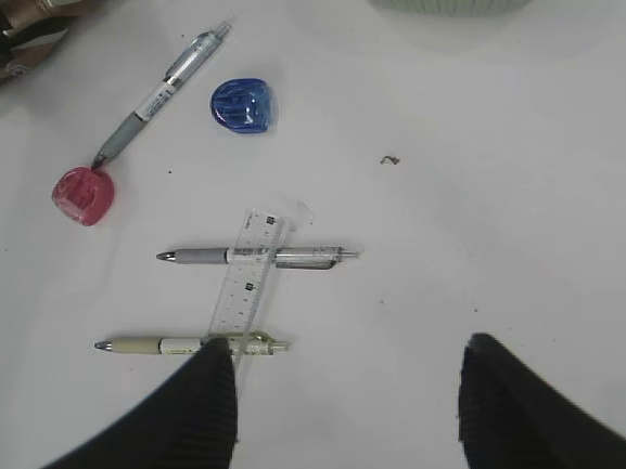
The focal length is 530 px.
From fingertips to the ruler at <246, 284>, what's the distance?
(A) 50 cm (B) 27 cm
B
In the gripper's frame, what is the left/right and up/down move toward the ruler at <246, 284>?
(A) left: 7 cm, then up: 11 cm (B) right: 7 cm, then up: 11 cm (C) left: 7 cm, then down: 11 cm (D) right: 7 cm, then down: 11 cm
C
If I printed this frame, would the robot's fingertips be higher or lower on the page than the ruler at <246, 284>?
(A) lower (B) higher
A
